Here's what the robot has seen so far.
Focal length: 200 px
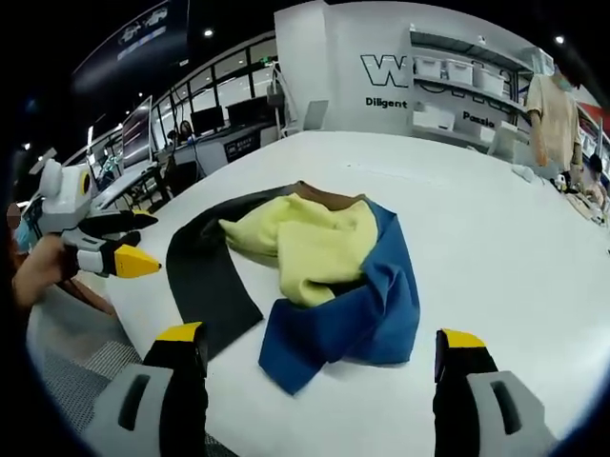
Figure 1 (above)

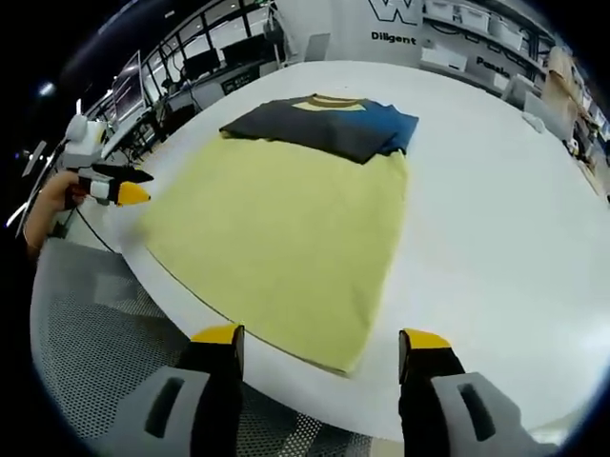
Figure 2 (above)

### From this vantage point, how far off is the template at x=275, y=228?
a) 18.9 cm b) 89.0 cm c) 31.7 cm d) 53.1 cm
a

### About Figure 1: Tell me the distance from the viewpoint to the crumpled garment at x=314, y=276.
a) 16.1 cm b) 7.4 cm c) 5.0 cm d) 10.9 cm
a

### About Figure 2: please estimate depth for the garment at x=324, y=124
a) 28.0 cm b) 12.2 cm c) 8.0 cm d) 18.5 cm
a

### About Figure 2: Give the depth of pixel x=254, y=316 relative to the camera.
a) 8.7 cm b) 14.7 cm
b

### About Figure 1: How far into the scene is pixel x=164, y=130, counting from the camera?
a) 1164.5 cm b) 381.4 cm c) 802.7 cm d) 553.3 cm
b

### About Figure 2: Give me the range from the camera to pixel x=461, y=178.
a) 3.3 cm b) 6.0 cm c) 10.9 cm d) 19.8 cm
d

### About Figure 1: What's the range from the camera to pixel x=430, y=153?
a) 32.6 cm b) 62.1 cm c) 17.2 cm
b

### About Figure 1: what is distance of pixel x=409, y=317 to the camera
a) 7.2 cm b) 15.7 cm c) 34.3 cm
b

